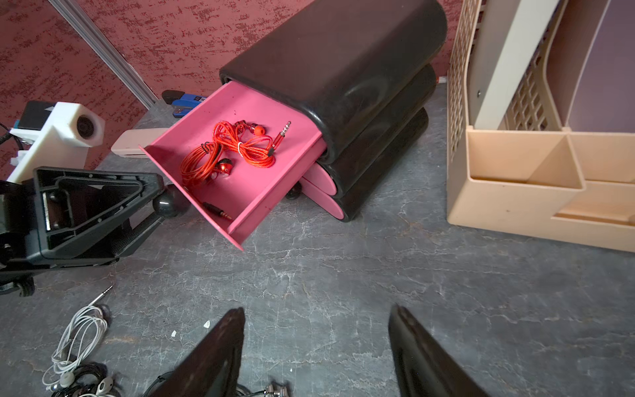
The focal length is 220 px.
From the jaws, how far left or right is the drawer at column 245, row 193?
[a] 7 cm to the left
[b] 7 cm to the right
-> a
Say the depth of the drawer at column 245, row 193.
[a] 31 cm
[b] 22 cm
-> b
